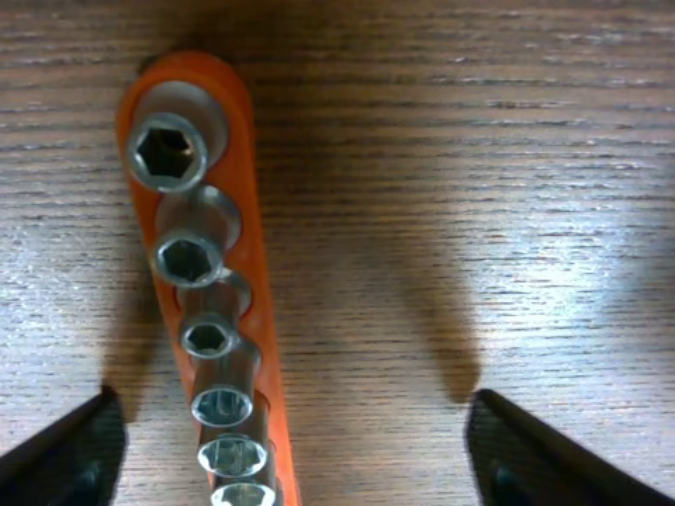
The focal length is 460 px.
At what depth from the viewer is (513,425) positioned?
0.258ft

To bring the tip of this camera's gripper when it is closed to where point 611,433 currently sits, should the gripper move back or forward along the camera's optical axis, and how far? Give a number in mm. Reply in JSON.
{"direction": "forward", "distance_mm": 17}

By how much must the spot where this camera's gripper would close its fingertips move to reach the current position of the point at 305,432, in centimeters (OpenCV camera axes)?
(0.2, 0.6, 0.7)

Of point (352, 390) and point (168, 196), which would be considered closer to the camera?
point (168, 196)

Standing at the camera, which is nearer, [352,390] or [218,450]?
[218,450]

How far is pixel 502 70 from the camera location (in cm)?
6.5

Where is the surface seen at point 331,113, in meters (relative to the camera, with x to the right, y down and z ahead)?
(-0.001, -0.020, 0.065)

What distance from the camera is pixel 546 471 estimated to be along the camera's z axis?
0.228 feet

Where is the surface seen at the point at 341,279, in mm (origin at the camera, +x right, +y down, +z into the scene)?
(0, 5, 81)

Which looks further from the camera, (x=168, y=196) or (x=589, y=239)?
(x=589, y=239)

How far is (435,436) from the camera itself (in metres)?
0.107

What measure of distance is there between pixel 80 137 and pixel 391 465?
0.098 metres

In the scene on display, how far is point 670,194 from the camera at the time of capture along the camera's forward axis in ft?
0.258

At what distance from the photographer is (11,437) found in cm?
9.5

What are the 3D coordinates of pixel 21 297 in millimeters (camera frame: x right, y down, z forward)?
(-56, 8, 76)

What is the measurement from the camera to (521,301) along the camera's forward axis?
8.8 centimetres

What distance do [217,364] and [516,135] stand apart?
0.056m

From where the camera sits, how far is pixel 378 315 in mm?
86

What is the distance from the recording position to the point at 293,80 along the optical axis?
0.062m

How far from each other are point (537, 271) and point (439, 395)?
34mm

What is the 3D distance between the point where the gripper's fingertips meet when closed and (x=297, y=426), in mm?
8

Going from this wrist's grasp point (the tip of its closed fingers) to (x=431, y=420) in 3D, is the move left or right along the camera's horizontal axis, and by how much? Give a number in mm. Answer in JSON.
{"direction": "right", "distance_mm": 30}

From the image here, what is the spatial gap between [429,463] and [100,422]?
0.076 m

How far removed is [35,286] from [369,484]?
89mm

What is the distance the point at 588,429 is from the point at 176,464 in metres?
0.097
